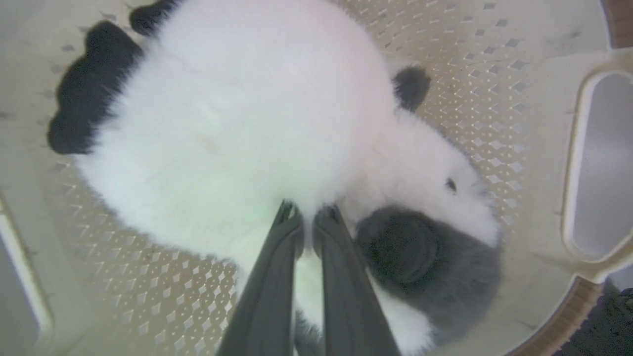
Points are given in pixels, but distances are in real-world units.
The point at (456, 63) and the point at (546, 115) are 7.5 centimeters apart.
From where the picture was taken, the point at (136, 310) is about 15.1 centimeters away.
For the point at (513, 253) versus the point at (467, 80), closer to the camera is the point at (513, 253).
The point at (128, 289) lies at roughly 15.4 centimeters from the camera.
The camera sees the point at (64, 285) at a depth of 12.1 centimeters.
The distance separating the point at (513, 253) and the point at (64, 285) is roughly 27.0 centimeters.
